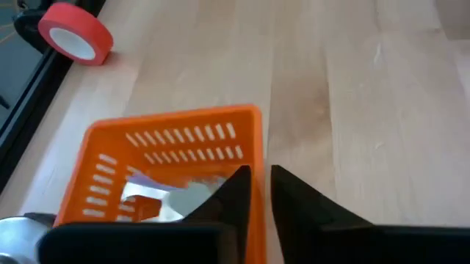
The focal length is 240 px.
- am I lined up on the orange slotted plastic basket at (177, 143) to within 20 mm
= No.
- From this vantage point, how far off is the orange slotted plastic basket at (177, 143) in mm?
= 161
